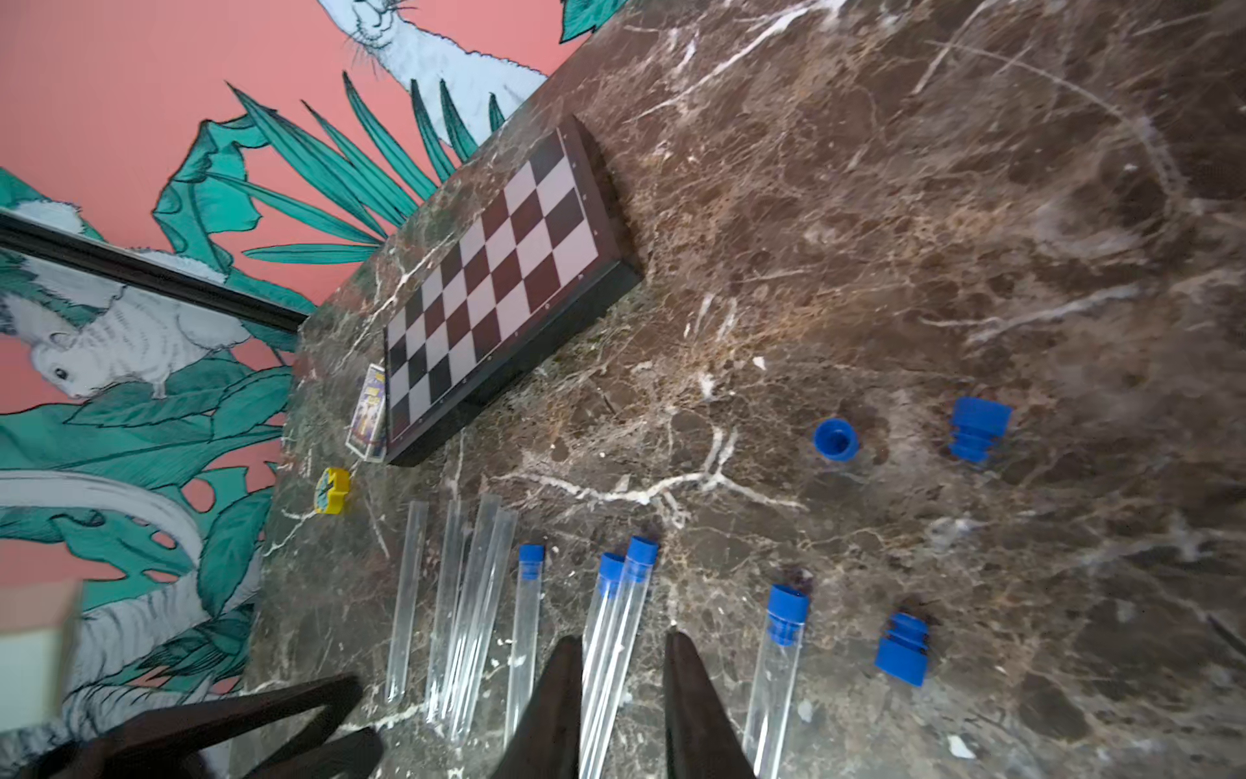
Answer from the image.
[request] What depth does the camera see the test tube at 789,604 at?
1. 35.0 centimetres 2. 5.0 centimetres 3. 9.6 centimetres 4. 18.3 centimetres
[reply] 4
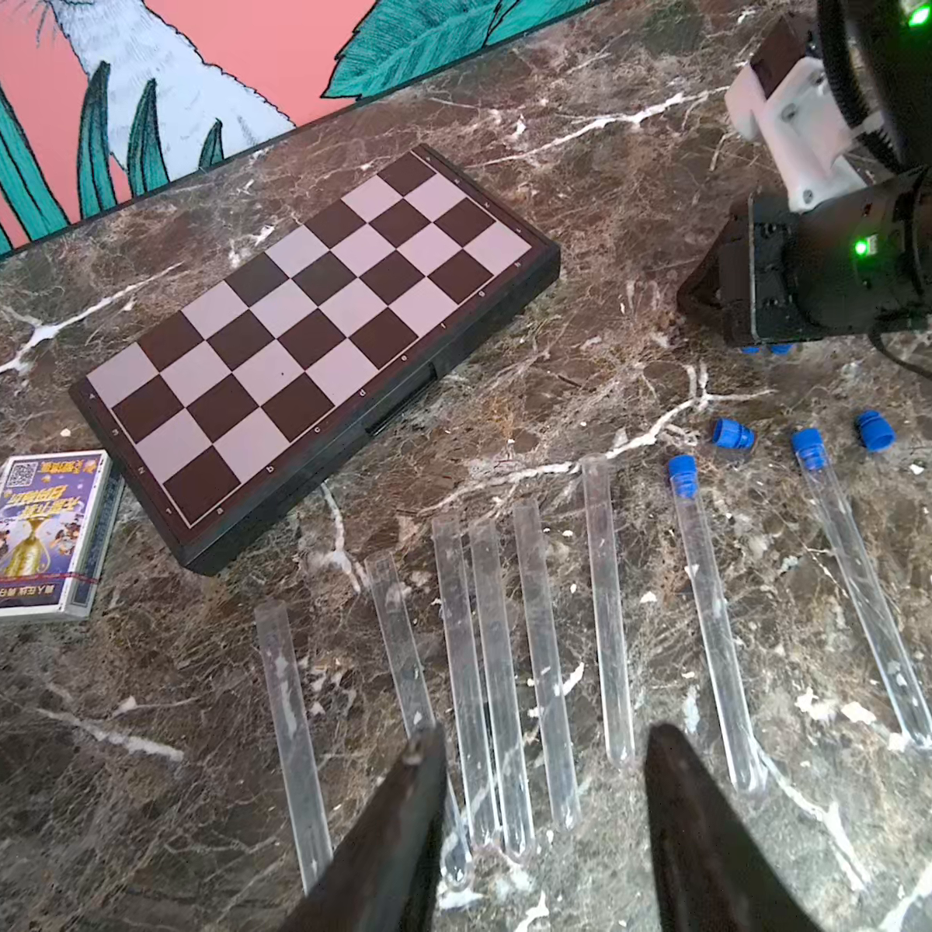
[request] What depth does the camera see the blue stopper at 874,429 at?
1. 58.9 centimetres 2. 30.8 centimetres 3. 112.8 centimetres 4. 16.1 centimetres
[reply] 2
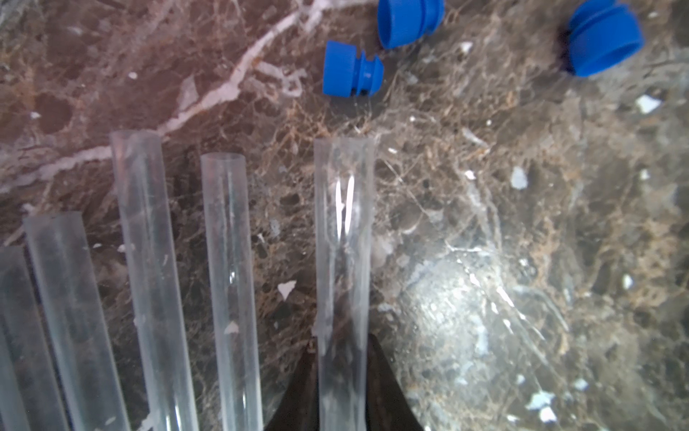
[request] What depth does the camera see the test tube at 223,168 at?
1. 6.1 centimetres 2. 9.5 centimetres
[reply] 2
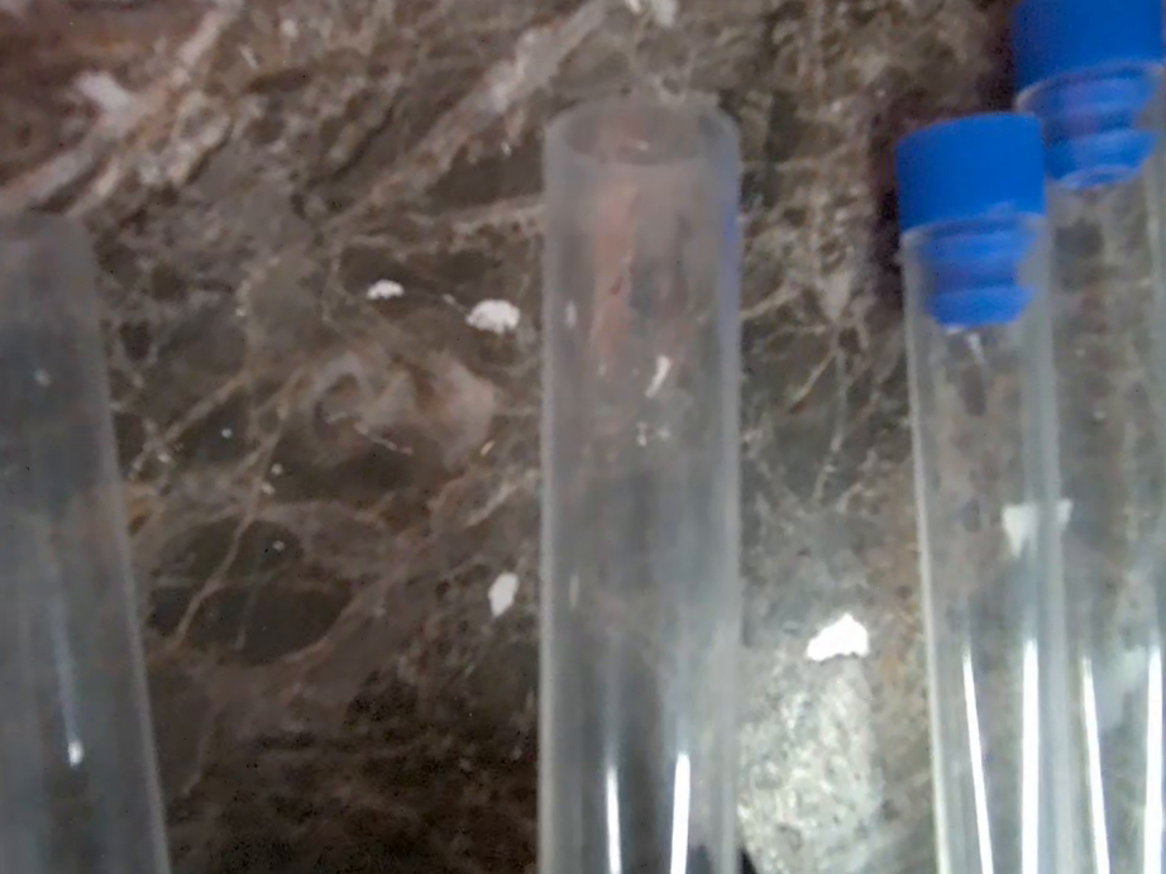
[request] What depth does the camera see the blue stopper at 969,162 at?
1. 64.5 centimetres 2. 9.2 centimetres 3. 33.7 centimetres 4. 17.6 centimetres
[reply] 2
